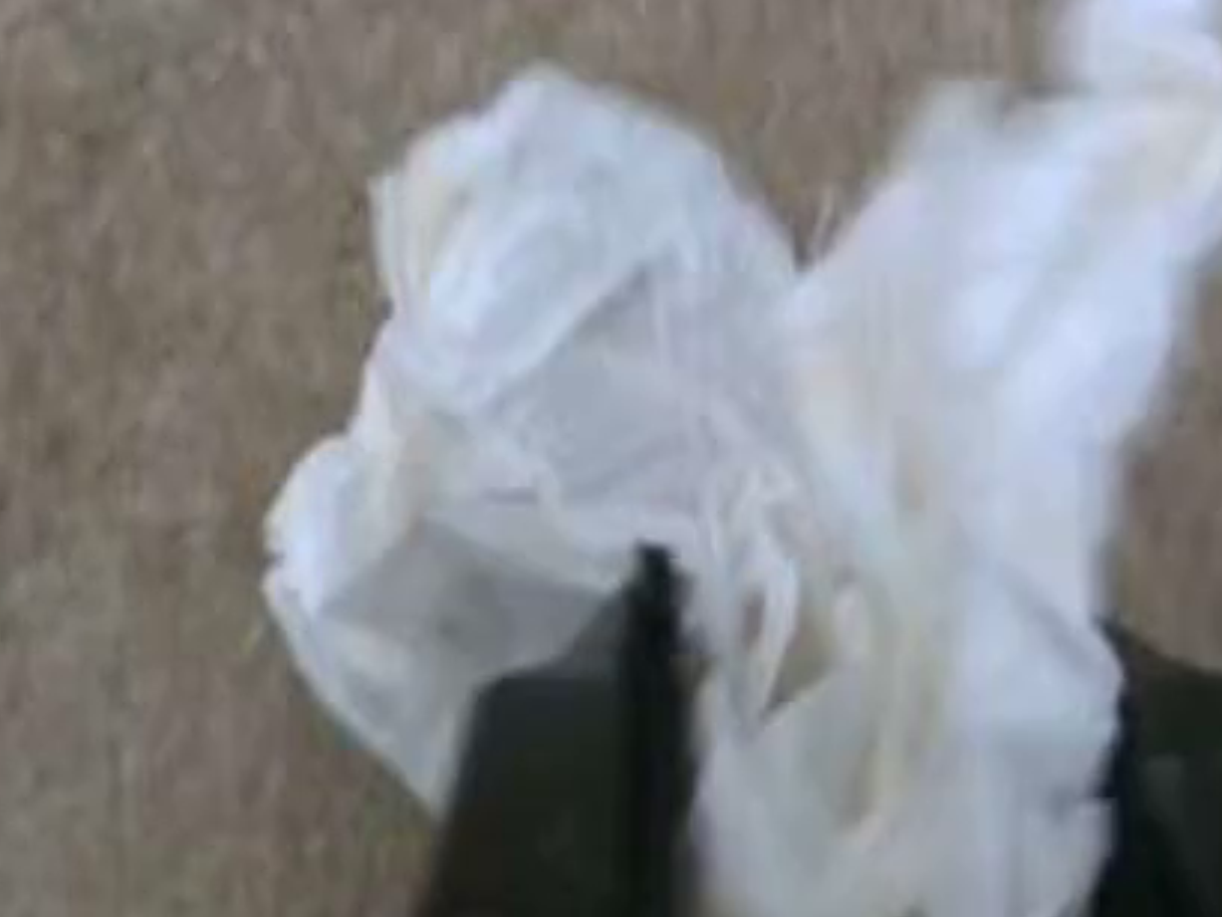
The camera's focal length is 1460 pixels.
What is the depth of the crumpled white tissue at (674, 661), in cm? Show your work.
Actual size ~ 7.4 cm
Edges: (266, 548), (1100, 780)
Size in pixels = sqrt((1100 - 266)**2 + (780 - 548)**2) = 866 px
Distance from the camera = focal length * actual size / size in pixels = 1460 * 7.4 / 866 = 12.5 cm
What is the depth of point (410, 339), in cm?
12.1
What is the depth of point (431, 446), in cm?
11.9
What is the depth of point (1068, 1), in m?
0.15
